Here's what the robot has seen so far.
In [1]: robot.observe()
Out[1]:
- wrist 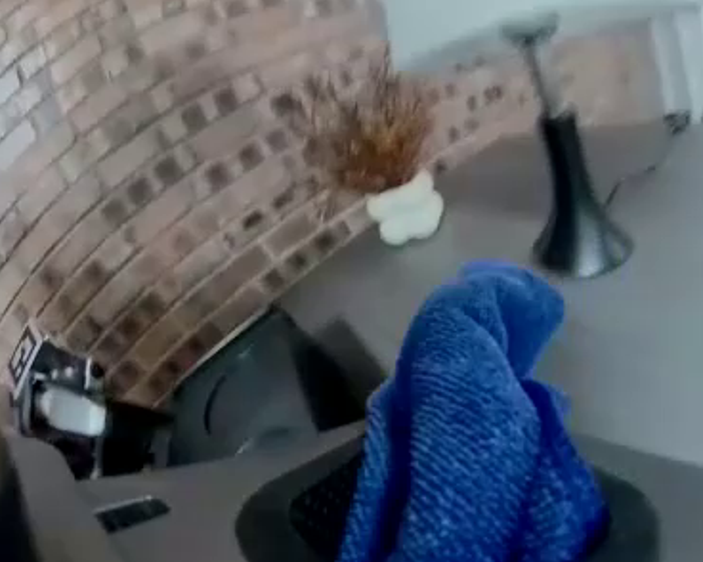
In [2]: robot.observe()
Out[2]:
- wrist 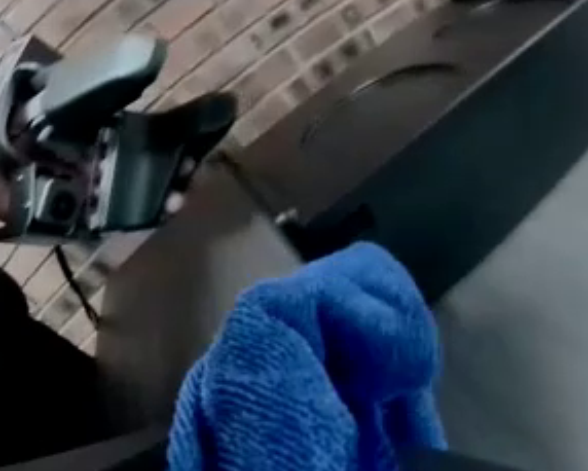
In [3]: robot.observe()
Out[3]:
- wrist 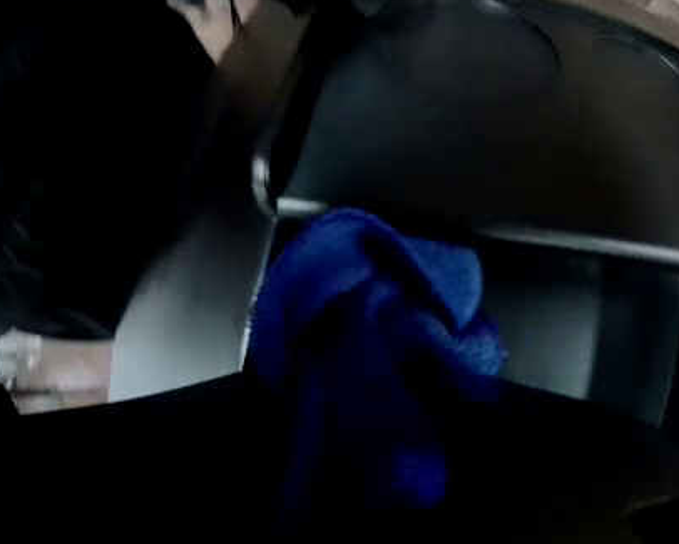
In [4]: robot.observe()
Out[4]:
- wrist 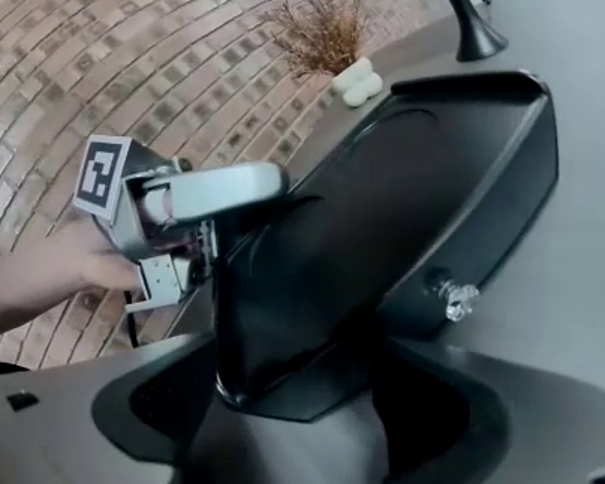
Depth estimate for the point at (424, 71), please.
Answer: about 13.5 inches
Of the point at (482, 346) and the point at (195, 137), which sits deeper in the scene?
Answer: the point at (195, 137)
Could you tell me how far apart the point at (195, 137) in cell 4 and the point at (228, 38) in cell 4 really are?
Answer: about 13.2 inches
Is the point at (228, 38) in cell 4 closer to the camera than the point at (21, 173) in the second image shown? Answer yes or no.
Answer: no
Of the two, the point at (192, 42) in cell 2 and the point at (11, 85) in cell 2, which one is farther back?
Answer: the point at (192, 42) in cell 2
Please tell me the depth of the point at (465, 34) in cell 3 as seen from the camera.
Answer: about 6.2 inches
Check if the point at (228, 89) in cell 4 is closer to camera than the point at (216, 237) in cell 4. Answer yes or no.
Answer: no
